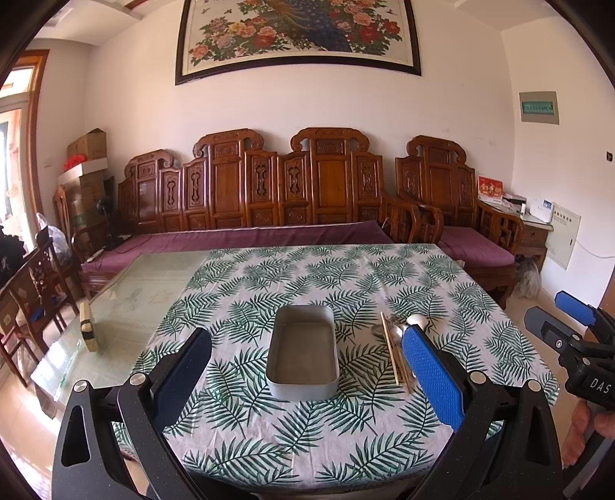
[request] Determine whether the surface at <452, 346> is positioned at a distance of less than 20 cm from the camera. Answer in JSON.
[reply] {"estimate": false}
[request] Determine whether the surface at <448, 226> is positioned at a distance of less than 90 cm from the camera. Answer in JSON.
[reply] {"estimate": false}
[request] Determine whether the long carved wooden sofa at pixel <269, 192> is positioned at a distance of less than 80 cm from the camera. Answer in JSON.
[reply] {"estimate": false}
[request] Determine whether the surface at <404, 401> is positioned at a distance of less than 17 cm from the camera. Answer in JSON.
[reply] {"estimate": false}
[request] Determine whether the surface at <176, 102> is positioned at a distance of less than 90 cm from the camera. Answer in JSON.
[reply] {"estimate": false}
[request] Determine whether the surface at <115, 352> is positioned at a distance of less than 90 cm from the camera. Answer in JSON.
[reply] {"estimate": true}
